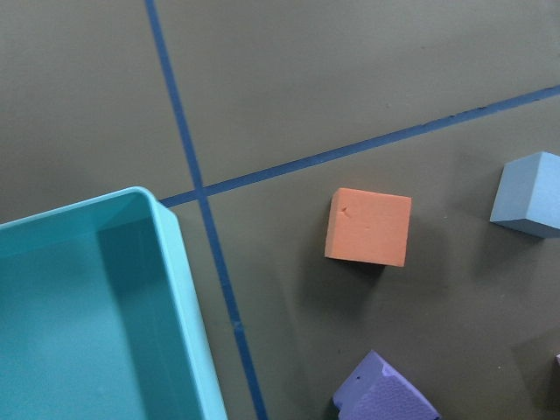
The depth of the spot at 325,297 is 400 mm.
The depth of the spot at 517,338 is 399 mm.
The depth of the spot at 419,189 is 408 mm.
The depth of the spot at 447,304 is 401 mm.
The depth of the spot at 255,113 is 412 mm.
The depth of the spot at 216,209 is 405 mm.
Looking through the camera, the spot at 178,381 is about 391 mm away.
